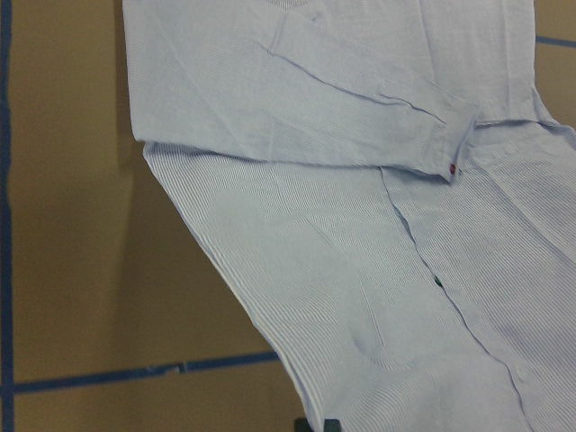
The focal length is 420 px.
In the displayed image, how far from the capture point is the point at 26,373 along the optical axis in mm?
352

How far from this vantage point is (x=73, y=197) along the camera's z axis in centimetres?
38.3

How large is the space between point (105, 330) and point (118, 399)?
0.061 metres

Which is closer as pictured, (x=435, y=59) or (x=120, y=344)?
(x=120, y=344)

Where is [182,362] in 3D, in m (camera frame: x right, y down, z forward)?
(-0.098, 0.133, 0.386)

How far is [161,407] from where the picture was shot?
38.0cm

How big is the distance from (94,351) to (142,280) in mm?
73

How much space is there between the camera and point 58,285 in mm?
371

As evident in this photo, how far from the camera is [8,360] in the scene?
1.144 ft

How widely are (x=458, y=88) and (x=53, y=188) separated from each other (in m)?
0.438

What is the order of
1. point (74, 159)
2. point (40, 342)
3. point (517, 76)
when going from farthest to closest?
point (517, 76)
point (74, 159)
point (40, 342)

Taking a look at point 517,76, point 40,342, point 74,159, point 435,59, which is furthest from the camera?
point 517,76

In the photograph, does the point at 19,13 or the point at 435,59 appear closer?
the point at 19,13

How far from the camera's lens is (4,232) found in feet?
1.176

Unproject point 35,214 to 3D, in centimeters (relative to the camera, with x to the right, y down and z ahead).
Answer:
(-22.5, -0.3, 37.2)

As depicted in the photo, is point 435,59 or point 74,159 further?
point 435,59

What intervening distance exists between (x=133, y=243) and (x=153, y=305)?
0.060 m

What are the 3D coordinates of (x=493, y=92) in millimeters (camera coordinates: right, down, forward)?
(248, -153, 505)

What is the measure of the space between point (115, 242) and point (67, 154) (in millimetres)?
91

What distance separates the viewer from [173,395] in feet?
1.259

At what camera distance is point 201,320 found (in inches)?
15.48

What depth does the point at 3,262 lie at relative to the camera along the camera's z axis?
354mm
